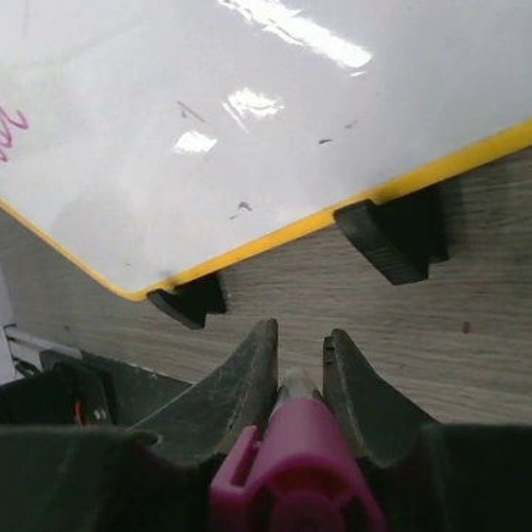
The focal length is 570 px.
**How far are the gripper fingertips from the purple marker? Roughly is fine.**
0.09 metres

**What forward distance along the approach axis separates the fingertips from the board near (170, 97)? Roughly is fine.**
0.07 metres

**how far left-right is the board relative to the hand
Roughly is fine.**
left 0.04 metres

